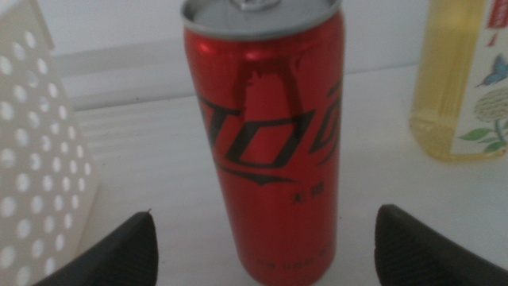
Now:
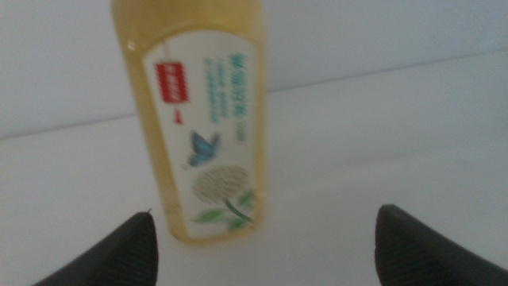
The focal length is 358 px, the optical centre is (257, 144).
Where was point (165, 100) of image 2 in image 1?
[489, 26]
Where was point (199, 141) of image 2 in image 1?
[500, 62]
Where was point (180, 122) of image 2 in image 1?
[492, 45]
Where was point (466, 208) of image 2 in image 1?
out of view
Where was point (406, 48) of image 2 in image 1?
out of view
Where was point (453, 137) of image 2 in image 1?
out of view
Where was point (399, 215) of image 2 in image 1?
on the gripper
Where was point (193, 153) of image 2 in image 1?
[490, 73]
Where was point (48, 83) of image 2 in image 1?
hidden
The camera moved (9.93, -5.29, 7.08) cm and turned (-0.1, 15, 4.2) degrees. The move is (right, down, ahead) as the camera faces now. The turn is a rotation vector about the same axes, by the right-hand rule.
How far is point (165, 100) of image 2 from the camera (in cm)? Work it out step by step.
In image 1: (489, 26)
Lens distortion: small
With the camera's turn undone = (489, 26) rotated by (0.1, -15, -4.2) degrees = (365, 27)
Parallax in x = 365 − 165 = 200 px
Pixels from centre = 365 − 257 = 108 px
Depth = (focal length × move right − pixels from centre × move ahead) / parallax = (358 × 9.93 − 108 × 7.08) / 200 = (3554.94 − 764.64) / 200 = 2790.3 / 200 = 14.0 cm
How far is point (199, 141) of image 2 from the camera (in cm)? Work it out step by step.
In image 1: (500, 62)
Lens distortion: small
With the camera's turn undone = (500, 62) rotated by (0.1, -15, -4.2) degrees = (376, 59)
Parallax in x = 376 − 199 = 177 px
Pixels from centre = 376 − 257 = 119 px
Depth = (focal length × move right − pixels from centre × move ahead) / parallax = (358 × 9.93 − 119 × 7.08) / 177 = (3554.94 − 842.52) / 177 = 2712.42 / 177 = 15.3 cm
